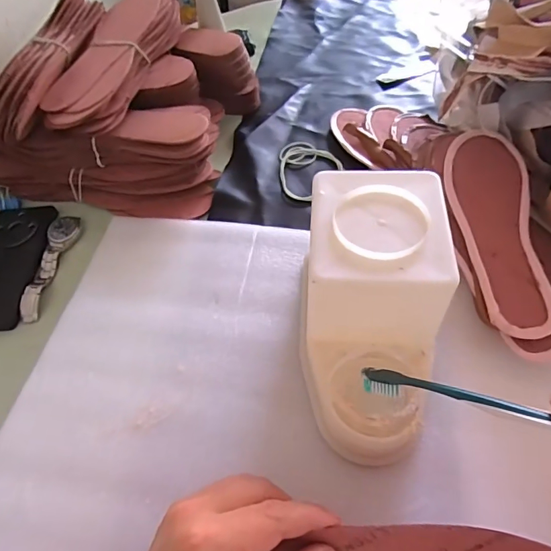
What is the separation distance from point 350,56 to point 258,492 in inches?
24.97

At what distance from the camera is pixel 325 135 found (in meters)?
0.570

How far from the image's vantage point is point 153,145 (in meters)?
0.479

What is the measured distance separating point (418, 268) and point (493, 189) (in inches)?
7.49

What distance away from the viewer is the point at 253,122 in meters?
0.589

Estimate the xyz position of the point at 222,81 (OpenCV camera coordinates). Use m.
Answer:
(-0.067, -0.244, 0.562)

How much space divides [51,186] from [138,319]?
9.27 inches

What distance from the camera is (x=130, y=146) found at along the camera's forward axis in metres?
0.485

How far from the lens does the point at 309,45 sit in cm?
70.0

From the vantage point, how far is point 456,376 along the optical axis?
348 millimetres

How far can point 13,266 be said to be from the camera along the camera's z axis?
18.67 inches

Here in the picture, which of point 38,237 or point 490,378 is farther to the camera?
point 38,237

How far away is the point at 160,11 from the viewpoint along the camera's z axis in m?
0.545

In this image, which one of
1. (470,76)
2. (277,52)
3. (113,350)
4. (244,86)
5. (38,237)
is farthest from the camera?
(277,52)

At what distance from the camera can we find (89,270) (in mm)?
447

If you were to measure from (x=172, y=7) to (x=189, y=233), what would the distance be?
311 mm

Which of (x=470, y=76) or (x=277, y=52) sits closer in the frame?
(x=470, y=76)

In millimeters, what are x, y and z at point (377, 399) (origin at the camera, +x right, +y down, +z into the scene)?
(73, 89, 313)

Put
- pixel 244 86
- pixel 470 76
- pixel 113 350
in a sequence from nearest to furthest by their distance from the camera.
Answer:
pixel 113 350
pixel 470 76
pixel 244 86

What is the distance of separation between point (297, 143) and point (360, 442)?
38.1cm

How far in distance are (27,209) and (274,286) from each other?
1.067ft

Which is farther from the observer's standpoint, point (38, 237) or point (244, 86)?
point (244, 86)

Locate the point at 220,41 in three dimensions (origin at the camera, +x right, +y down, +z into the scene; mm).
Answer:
(-68, -287, 550)
